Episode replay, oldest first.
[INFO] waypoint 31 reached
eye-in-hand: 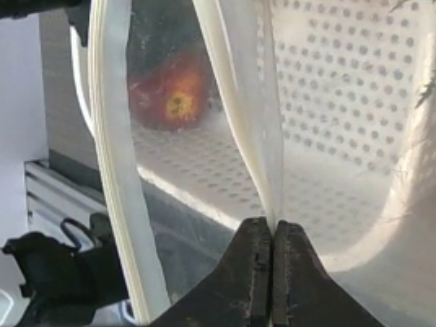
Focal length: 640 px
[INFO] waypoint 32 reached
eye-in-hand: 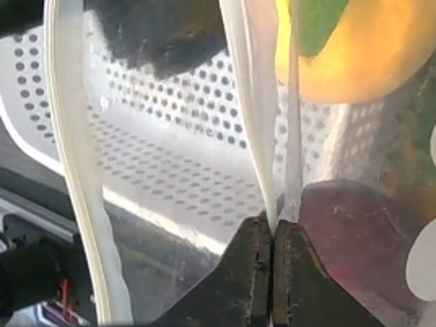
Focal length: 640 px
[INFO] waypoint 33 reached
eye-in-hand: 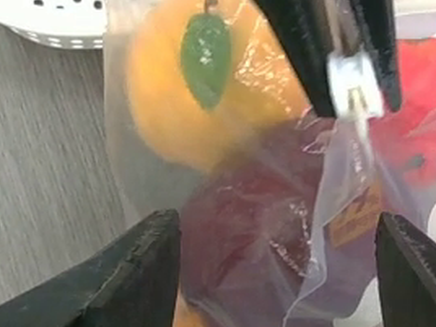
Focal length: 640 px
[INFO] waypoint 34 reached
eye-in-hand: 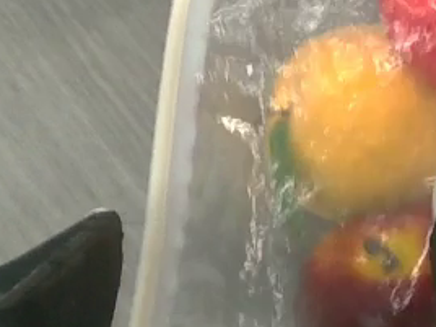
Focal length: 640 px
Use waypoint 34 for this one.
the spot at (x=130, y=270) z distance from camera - 11.1 inches
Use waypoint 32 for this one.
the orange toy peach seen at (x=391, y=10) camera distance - 6.0 inches
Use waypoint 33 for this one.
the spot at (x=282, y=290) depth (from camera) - 7.8 inches
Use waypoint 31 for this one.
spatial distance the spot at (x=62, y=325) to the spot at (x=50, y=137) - 12.4 inches
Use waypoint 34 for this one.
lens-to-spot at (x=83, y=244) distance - 5.0 inches
